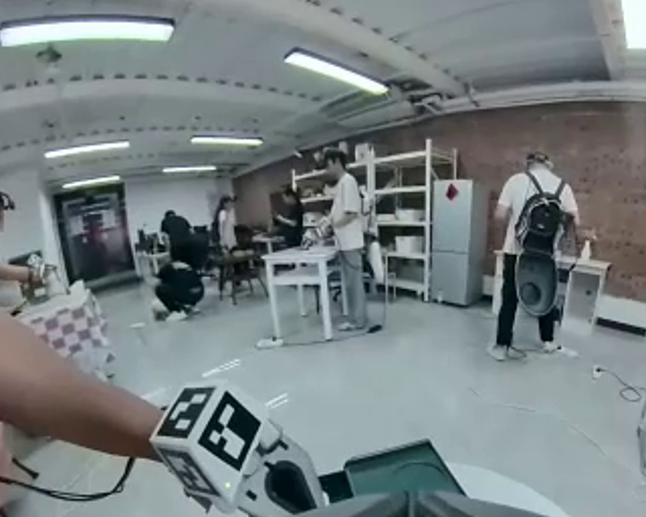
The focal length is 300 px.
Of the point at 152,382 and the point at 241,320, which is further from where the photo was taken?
the point at 241,320

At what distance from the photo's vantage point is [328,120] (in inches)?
184.42

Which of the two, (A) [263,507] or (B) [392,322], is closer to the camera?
(A) [263,507]

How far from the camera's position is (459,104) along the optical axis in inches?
130.75

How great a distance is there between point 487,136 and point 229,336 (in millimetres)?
3662

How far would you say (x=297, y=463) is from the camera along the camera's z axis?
0.280 meters

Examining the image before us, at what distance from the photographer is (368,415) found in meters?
1.537

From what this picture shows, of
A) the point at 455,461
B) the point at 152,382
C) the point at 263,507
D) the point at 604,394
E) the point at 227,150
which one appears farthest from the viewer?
the point at 227,150

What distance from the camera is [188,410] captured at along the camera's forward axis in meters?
0.229

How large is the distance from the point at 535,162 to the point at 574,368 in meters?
1.614

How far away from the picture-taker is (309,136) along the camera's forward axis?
5607 mm

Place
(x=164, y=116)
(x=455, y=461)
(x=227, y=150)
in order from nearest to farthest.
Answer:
(x=455, y=461) < (x=164, y=116) < (x=227, y=150)

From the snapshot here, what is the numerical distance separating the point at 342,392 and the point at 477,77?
3.753 m

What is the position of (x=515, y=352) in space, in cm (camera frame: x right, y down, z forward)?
(152.5, 70.9, 202.5)

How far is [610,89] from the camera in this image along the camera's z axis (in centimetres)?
201.1

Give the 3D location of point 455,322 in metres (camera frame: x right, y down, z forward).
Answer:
(1.316, 0.612, 2.825)

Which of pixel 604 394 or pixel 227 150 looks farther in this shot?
pixel 227 150

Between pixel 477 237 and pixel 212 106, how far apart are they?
13.159ft

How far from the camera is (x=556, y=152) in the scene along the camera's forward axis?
2.734m

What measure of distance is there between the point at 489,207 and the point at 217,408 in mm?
3864

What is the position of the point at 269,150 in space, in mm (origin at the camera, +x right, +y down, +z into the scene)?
(-1112, -2174, 6444)

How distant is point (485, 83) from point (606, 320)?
3.185 metres

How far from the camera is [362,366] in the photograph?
2.108 m
